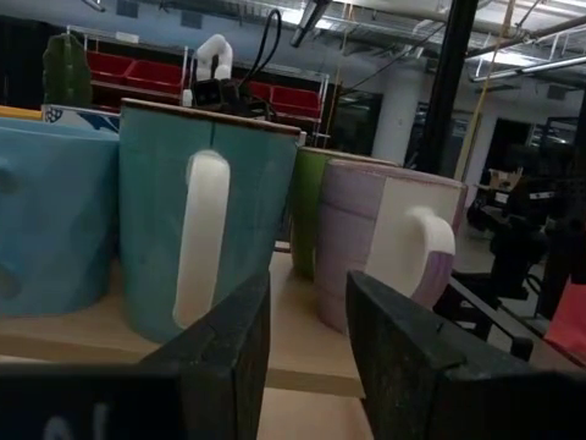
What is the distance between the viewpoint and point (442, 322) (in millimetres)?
76

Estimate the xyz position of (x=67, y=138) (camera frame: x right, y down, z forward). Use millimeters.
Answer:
(-108, -39, 185)

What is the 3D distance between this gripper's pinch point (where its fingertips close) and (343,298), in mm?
139

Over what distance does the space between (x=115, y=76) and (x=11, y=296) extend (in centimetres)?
424.3

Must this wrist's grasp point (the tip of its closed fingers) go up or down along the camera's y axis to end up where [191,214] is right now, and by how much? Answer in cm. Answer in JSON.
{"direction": "up", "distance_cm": 2.2}

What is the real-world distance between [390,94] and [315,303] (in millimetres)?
4509

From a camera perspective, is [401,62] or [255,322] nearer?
[255,322]

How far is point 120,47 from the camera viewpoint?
13.162 ft

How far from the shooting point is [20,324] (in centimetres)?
19.5

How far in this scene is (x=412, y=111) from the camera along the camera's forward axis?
4451mm

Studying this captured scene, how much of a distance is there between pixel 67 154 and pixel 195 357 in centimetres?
16.5

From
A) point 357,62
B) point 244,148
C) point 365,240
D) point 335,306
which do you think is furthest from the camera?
point 357,62

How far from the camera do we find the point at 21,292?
197mm

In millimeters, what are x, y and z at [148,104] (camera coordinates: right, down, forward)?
(-66, -52, 177)

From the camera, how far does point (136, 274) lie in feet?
0.662

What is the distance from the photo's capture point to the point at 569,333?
2.519 metres

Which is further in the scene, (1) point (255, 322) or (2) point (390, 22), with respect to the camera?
(2) point (390, 22)

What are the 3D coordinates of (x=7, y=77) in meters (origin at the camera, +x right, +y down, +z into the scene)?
(-2.683, -1.338, 3.601)

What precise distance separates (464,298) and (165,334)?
749 mm

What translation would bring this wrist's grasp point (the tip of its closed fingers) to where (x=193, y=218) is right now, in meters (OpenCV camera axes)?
(-0.044, -0.021, 0.039)

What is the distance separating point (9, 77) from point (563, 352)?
4.989m

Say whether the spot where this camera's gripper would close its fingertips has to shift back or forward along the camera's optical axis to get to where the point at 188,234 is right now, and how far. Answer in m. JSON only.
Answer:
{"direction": "forward", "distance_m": 0.040}

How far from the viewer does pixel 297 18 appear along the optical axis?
13.669 feet

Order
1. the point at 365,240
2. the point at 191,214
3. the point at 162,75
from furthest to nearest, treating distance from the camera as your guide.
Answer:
the point at 162,75 → the point at 365,240 → the point at 191,214

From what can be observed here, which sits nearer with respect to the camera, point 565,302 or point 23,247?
point 23,247

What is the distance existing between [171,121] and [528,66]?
5042 mm

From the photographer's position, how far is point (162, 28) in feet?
13.503
